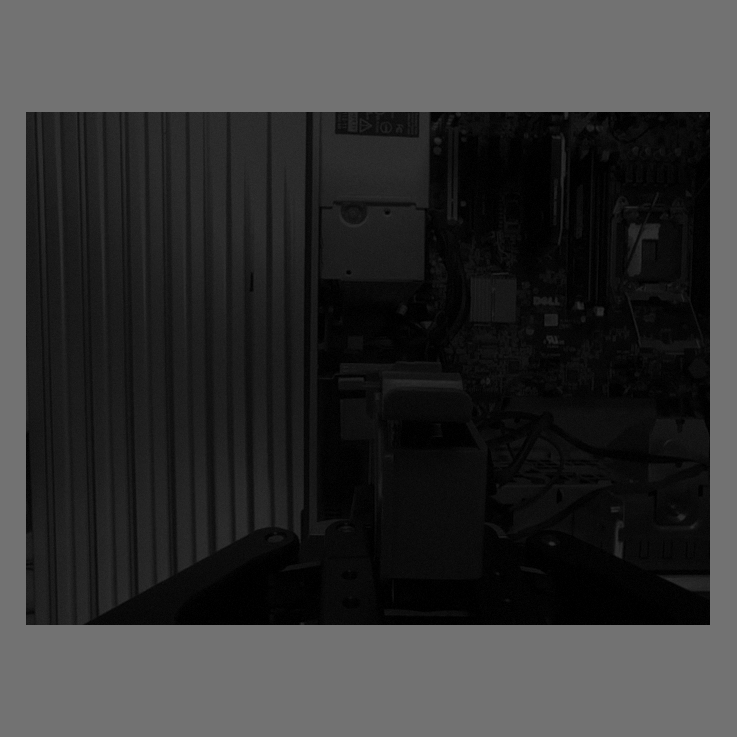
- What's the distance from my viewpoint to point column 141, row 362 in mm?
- Somewhere near 405 mm.
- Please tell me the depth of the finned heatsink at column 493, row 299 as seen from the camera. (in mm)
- The camera is 393 mm from the finned heatsink at column 493, row 299.
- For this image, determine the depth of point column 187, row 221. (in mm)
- It's about 406 mm away.
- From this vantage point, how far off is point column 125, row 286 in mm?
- Roughly 403 mm from the viewpoint.
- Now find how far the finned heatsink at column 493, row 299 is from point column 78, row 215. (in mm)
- ~402 mm
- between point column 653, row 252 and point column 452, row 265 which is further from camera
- It would be point column 653, row 252.
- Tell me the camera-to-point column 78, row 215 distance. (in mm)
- Its depth is about 400 mm.
